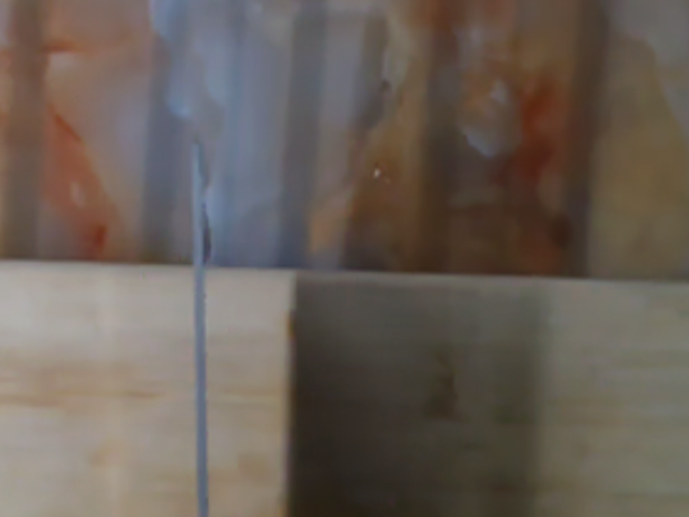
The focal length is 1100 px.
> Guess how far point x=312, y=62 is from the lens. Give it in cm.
32.0
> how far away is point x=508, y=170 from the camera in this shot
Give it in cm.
32.6
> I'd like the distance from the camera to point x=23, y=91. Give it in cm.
31.1
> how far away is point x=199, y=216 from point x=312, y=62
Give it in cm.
5.5
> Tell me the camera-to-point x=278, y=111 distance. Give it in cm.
31.9
